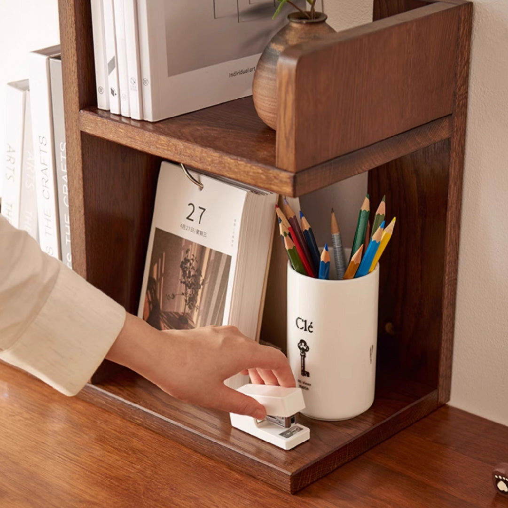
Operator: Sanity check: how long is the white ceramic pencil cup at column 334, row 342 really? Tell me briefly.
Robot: Estimated 12.8 cm.
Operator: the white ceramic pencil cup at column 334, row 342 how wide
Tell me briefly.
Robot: I'd put it at 6.9 cm.
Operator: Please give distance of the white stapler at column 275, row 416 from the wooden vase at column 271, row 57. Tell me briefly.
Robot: That's roughly 27.5 cm.
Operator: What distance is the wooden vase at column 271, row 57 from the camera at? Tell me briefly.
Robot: Roughly 95.0 cm.
